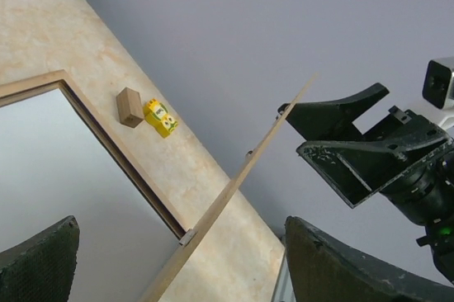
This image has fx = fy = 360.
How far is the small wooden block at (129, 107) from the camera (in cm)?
61.5
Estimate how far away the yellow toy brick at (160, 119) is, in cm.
65.5
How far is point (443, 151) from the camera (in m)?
0.31
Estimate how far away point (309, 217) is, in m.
0.82
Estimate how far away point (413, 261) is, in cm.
76.6
